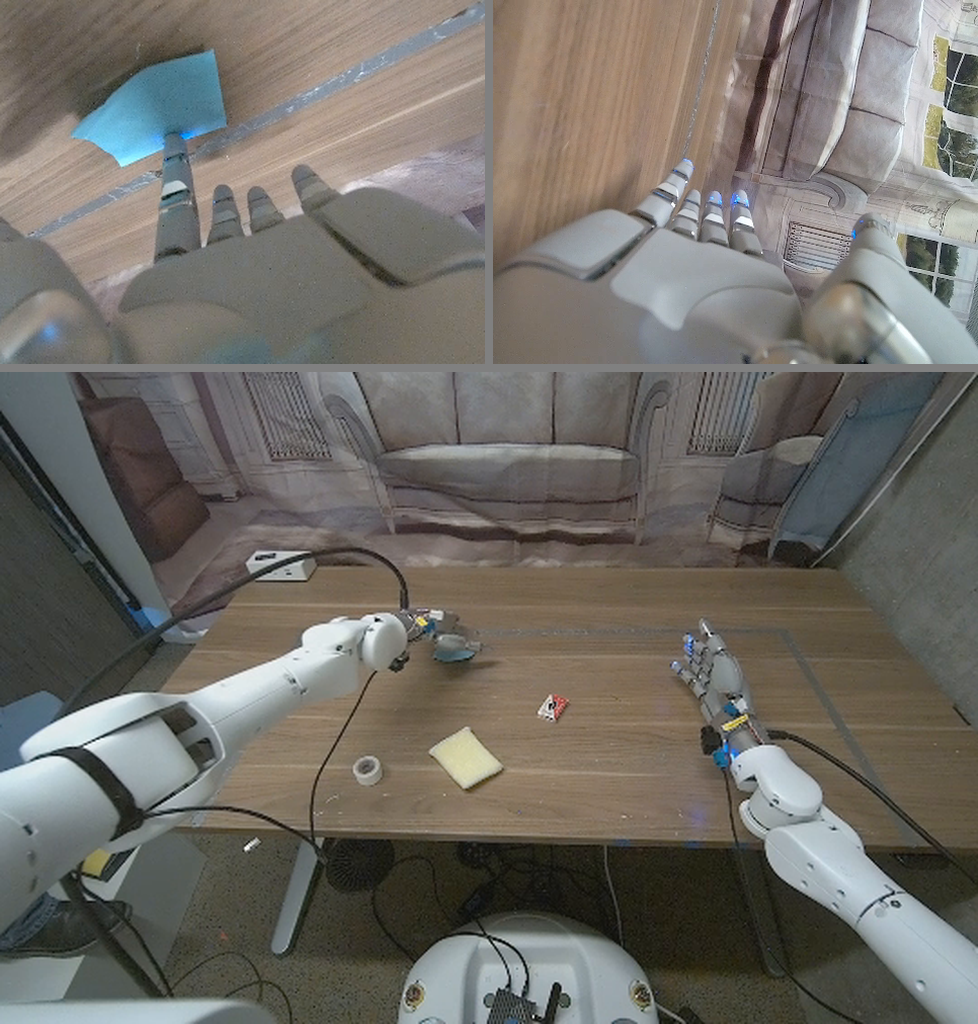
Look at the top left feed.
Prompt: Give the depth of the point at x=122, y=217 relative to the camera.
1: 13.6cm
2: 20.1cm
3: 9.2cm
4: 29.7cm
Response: 4

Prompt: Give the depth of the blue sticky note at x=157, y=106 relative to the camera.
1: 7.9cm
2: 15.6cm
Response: 2

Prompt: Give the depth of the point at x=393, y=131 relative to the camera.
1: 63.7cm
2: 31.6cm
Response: 2

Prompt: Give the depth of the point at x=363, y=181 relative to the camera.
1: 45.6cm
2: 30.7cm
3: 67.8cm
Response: 1

